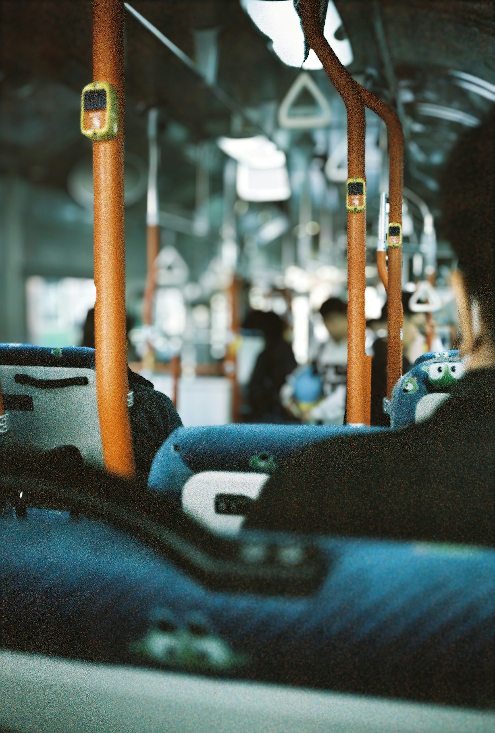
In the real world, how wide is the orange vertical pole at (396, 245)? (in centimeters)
That'd be about 4.0 cm.

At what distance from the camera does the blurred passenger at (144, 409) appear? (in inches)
I'd say 102.4 in.

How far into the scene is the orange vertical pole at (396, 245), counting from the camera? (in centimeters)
Depth: 287.8 cm.

